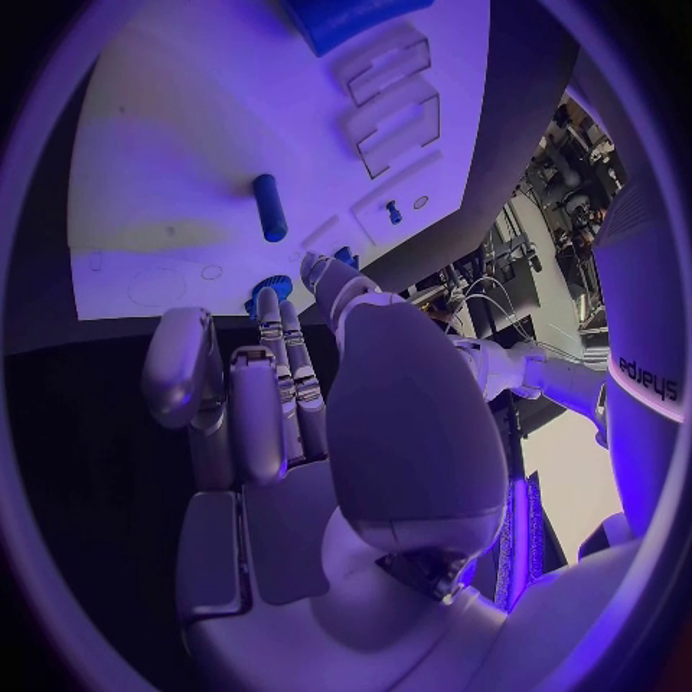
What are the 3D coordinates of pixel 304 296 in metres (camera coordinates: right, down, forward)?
(-0.067, -0.074, 0.362)

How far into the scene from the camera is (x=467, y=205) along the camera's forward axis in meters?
0.279

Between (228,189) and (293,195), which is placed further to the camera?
(293,195)

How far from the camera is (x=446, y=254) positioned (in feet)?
1.661

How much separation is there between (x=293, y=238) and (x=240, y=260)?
0.061 m

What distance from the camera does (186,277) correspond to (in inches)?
6.23

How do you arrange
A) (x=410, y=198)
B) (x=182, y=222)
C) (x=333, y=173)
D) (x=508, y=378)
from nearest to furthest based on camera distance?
(x=182, y=222) < (x=333, y=173) < (x=410, y=198) < (x=508, y=378)

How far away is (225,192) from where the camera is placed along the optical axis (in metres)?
0.109

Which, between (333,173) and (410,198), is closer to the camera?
(333,173)

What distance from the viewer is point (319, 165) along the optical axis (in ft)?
0.426

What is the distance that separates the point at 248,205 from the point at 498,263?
1.618 metres

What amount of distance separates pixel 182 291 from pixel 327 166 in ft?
0.607

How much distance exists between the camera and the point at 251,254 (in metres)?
0.188

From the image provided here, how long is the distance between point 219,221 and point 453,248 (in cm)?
57.1

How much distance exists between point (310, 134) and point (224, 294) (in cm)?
19.0

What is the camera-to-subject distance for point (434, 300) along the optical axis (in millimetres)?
1612

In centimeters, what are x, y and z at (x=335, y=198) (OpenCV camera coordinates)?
(-0.5, -11.6, 17.1)

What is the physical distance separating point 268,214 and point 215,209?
0.055 meters

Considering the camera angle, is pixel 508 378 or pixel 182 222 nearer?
pixel 182 222

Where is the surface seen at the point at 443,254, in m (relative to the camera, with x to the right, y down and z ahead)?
(0.299, -0.210, 0.494)

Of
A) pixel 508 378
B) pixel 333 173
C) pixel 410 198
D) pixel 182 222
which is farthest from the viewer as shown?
pixel 508 378

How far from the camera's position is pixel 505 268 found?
107.9cm

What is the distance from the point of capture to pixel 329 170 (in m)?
0.139
